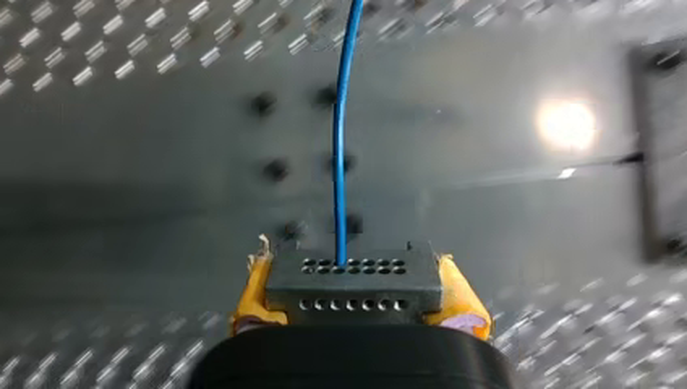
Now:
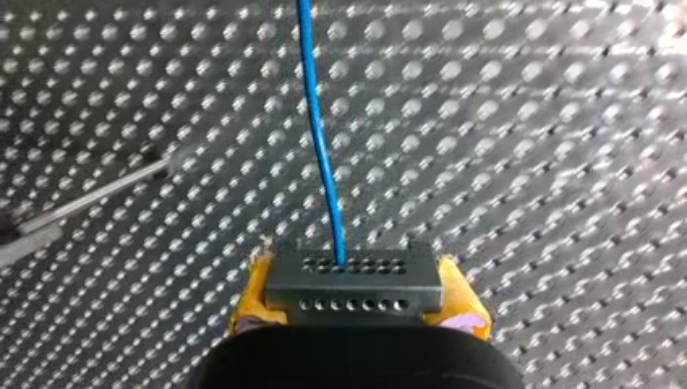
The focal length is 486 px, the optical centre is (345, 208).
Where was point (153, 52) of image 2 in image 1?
out of view
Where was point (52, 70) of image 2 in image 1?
out of view
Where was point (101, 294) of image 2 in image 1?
out of view
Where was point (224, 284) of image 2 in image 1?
out of view
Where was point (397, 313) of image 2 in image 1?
moved
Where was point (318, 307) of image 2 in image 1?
moved
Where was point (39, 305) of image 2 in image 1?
out of view
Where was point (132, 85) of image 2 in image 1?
out of view
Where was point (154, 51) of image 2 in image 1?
out of view
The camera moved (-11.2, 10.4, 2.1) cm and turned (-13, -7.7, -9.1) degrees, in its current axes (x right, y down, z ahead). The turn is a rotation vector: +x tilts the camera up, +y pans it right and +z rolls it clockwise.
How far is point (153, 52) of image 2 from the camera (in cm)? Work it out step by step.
In image 1: out of view, so can't triangulate
Depth by eye: about 29.1 cm
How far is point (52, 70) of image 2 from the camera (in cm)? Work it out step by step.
In image 1: out of view, so can't triangulate
Depth by eye: about 31.1 cm
